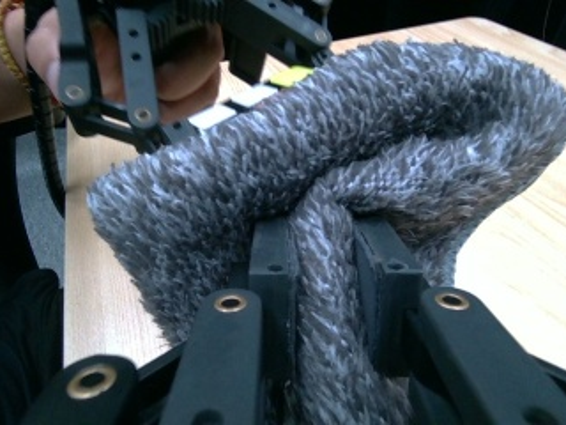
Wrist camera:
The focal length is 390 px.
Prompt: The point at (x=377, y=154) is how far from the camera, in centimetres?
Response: 8.9 centimetres.

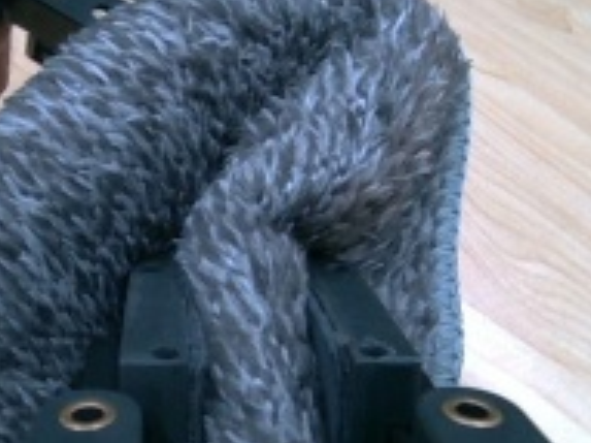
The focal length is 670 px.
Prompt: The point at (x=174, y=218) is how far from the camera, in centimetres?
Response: 9.1 centimetres.

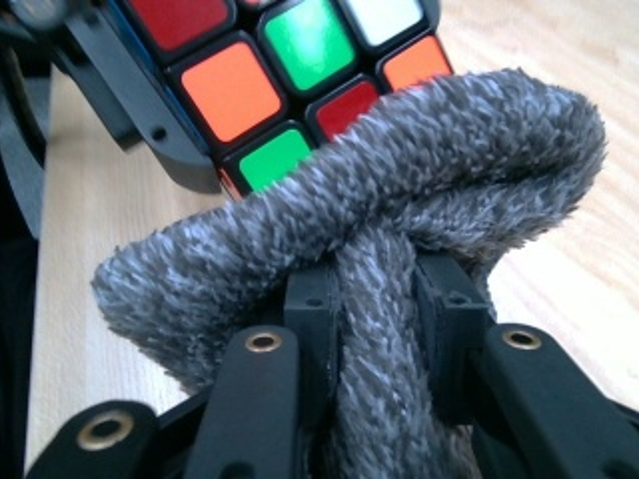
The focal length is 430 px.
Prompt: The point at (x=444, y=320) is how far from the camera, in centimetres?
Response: 7.1 centimetres.

